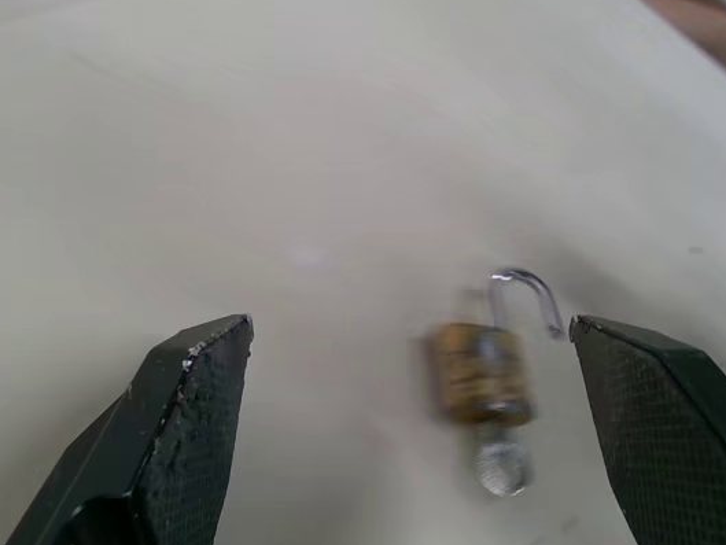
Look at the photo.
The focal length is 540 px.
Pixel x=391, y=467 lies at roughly 10.8 cm from the camera.
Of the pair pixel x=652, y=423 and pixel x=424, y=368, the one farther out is pixel x=424, y=368.
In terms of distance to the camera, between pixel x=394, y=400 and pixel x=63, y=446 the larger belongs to pixel x=394, y=400.
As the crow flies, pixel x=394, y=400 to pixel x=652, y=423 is 5.7 cm.
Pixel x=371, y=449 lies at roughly 10.8 cm from the camera.
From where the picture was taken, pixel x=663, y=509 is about 6.9 cm away.
